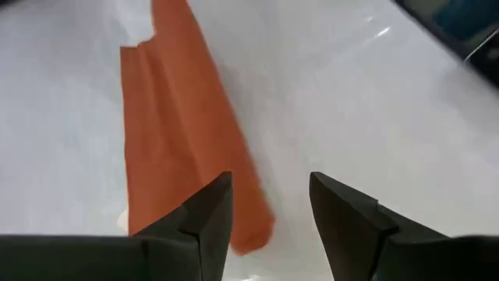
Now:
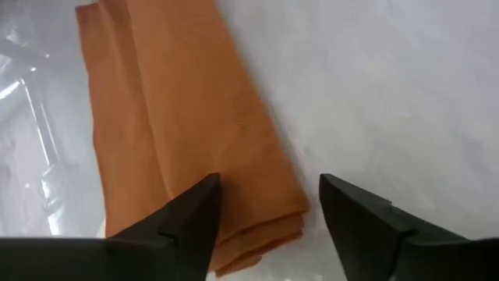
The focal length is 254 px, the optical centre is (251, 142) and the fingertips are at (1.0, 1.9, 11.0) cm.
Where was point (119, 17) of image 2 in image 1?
[154, 65]
